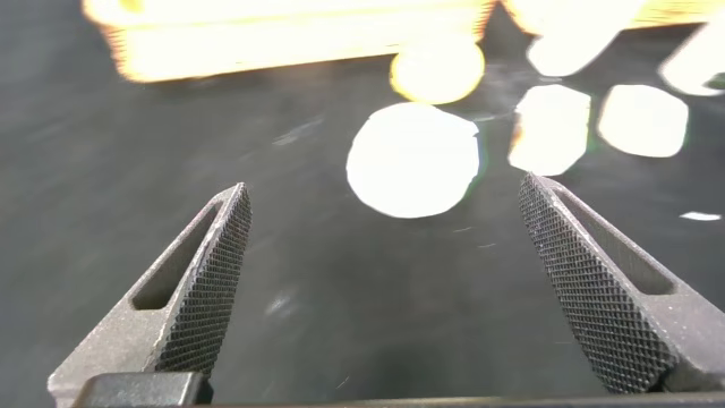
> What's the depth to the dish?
34.0 centimetres
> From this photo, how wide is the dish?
11.9 centimetres
